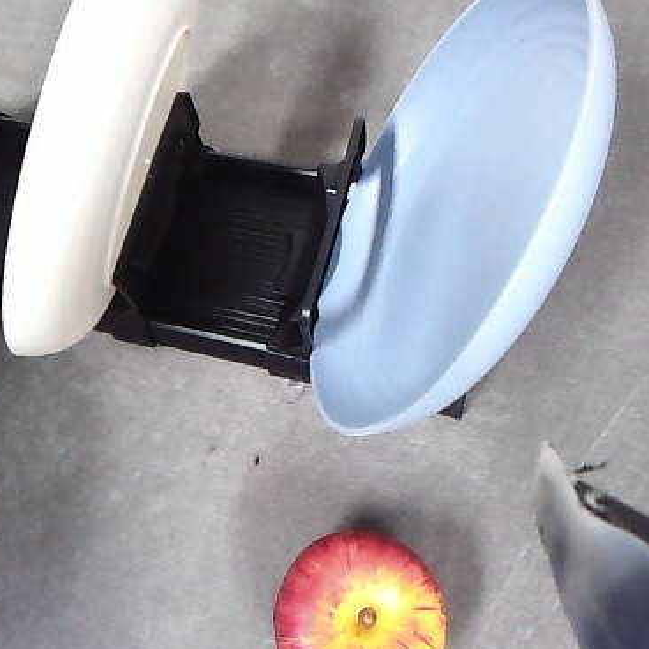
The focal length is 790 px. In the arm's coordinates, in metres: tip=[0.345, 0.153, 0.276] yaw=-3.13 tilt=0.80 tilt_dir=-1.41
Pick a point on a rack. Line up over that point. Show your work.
Rack: pixel (221, 258)
Where the gripper would land: (339, 601)
Gap right in the image ≈ -0.063 m
Gap up in the image ≈ 0.183 m
Image right, in the arm's axes = (cos(yaw), sin(yaw)) = (cos(-3.13), sin(-3.13)) = (-1.000, -0.012)
Image up, in the arm's axes = (-sin(yaw), cos(yaw)) = (0.012, -1.000)
Move = gap right × image right + gap up × image up = -0.063 × (-1.000, -0.012) + 0.183 × (0.012, -1.000) = (0.065, -0.182) m
New position = tip + move = (0.345, 0.153) + (0.065, -0.182) = (0.410, -0.029) m
Length of the move = √(0.065² + (-0.182)²) = 0.193 m
Lined up already (within 0.02 m)? 0.193 ≥ 0.02, so no
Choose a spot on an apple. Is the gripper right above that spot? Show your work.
Apple: pixel (360, 619)
Where the gripper would land: (339, 601)
Gap right in the image ≈ 0.008 m
Gap up in the image ≈ -0.006 m
Image right, in the arm's axes = (cos(yaw), sin(yaw)) = (cos(-3.13), sin(-3.13)) = (-1.000, -0.012)
Image up, in the arm's axes = (-sin(yaw), cos(yaw)) = (0.012, -1.000)
Move = gap right × image right + gap up × image up = 0.008 × (-1.000, -0.012) + (-0.006) × (0.012, -1.000) = (-0.008, 0.006) m
New position = tip + move = (0.345, 0.153) + (-0.008, 0.006) = (0.337, 0.159) m
Length of the move = √((-0.008)² + 0.006²) = 0.010 m
Lined up (within 0.02 m)? 0.010 < 0.02, so yes
